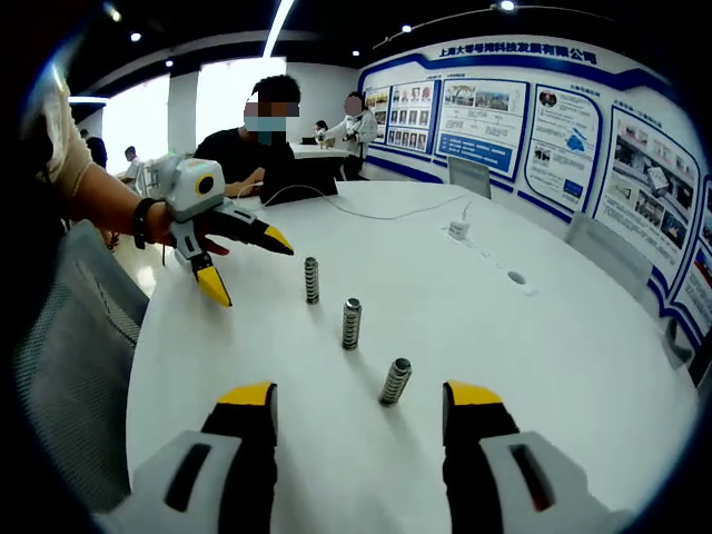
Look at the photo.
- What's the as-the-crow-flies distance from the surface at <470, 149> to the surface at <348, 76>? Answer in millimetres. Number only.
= 3186
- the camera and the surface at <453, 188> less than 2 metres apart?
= Yes
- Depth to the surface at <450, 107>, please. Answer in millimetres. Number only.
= 2085
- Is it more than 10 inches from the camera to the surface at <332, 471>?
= No
